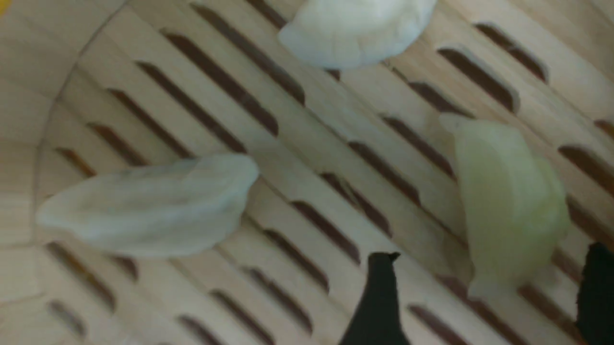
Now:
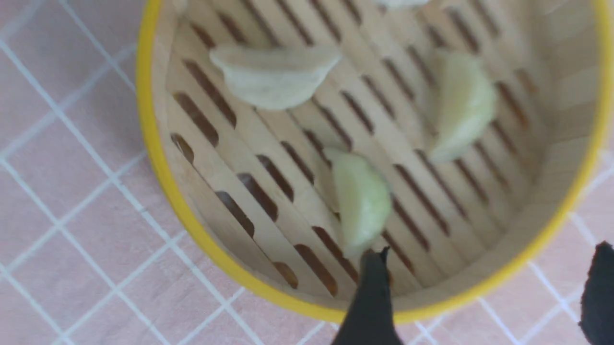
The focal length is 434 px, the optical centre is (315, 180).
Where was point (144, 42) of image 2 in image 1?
out of view
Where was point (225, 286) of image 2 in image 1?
out of view
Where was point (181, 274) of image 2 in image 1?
out of view
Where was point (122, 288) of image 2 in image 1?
out of view
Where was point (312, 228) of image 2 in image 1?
out of view
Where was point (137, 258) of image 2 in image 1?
out of view
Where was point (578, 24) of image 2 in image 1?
out of view
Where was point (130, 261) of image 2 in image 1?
out of view
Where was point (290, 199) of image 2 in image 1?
out of view
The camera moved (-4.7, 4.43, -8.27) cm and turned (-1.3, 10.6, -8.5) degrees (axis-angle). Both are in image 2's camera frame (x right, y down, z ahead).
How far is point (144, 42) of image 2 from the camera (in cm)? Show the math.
Same point in image 1: out of view, so can't triangulate
Depth by eye ≈ 18.3 cm
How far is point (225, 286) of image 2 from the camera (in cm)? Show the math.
Same point in image 1: out of view, so can't triangulate
Depth by eye ≈ 25.1 cm
